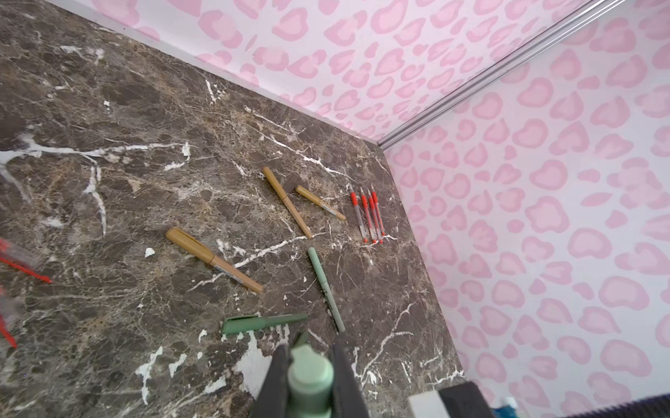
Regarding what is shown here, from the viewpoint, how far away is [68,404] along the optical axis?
0.641ft

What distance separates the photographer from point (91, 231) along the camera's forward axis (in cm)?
24.3

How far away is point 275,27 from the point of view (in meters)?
0.463

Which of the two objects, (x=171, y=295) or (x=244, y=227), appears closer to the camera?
(x=171, y=295)

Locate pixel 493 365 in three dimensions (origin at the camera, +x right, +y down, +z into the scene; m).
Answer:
(0.423, 0.396, 0.801)

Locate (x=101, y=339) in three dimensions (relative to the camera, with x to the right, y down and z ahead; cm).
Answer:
(-20.5, 10.8, 22.3)

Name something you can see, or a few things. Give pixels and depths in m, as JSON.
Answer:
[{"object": "green cap", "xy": [311, 387], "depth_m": 0.073}]

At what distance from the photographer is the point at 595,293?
0.694 metres

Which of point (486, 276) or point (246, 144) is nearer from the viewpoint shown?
point (246, 144)

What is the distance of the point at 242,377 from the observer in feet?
1.014

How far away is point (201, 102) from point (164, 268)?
0.250m

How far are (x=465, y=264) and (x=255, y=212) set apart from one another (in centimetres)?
67.6

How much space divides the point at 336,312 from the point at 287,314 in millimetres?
106

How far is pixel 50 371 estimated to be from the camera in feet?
0.633

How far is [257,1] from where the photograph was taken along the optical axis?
41.3 centimetres

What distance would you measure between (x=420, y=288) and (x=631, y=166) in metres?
0.511

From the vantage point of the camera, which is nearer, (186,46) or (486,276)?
(186,46)

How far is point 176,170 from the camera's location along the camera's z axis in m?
0.334
